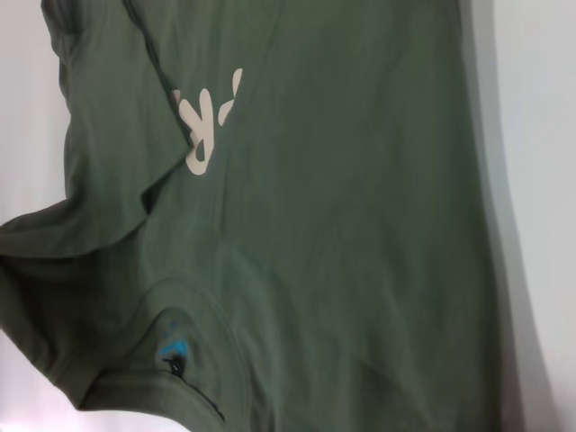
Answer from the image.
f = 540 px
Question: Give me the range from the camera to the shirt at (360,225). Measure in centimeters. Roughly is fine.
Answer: ~23 cm

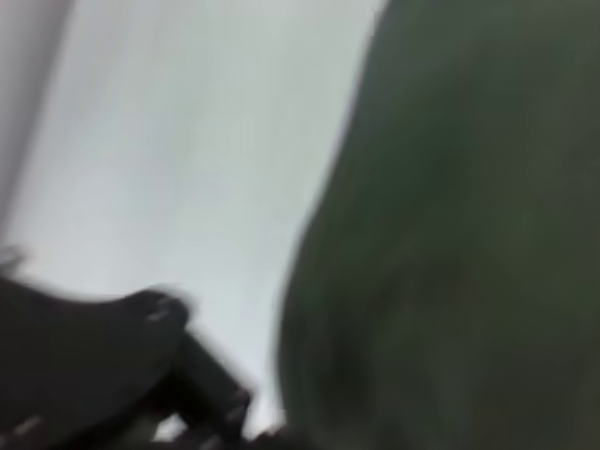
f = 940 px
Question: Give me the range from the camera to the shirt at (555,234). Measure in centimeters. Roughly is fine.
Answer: ~26 cm

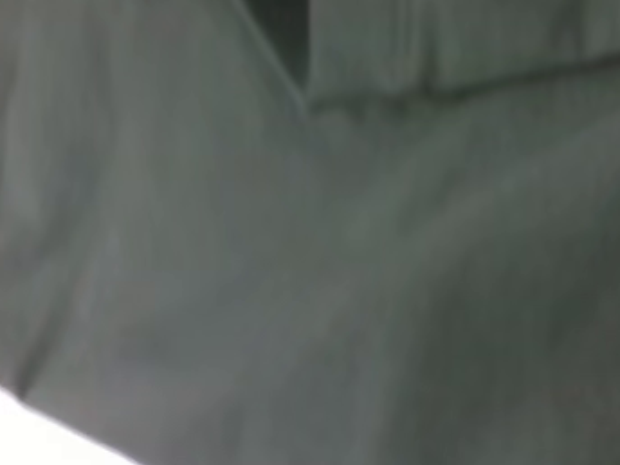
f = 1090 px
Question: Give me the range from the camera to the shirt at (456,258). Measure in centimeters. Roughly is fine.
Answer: ~23 cm

